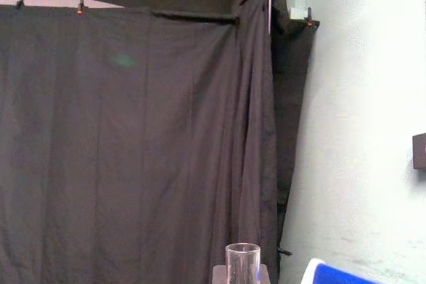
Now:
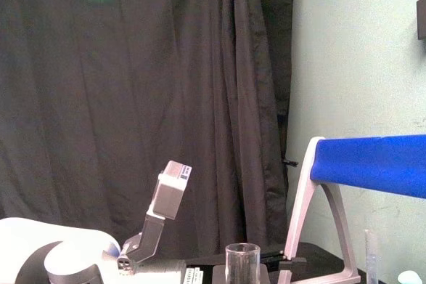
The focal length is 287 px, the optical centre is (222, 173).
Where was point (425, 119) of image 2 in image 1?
[419, 241]
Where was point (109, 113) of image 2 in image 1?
[114, 177]
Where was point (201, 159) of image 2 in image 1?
[198, 237]
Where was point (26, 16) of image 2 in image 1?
[59, 79]
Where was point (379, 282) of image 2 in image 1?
out of view
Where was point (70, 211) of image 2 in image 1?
[53, 269]
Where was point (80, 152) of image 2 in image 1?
[78, 211]
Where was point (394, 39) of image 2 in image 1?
[391, 160]
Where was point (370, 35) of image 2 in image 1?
[370, 151]
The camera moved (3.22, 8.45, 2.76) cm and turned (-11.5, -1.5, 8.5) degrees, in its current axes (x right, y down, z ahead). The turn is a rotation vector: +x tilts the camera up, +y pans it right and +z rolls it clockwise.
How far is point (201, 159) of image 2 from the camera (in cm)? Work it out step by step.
Match in image 1: (198, 237)
Lens distortion: small
With the camera's turn undone = (198, 237) rotated by (11.5, 1.5, -8.5) degrees = (211, 181)
Shift in y = 181 - 159 = 22 px
Pixels from centre = 181 - 173 = 8 px
Depth = (focal length · move down - pixels from centre · move ahead) / shift = (287 · 8.45 - 8 · 2.76) / 22 = (2425.15 - 22.08) / 22 = 2403.07 / 22 = 109.2 cm
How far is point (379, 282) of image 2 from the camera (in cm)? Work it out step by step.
Match in image 1: out of view, so can't triangulate
Estimated depth ≈ 53.1 cm
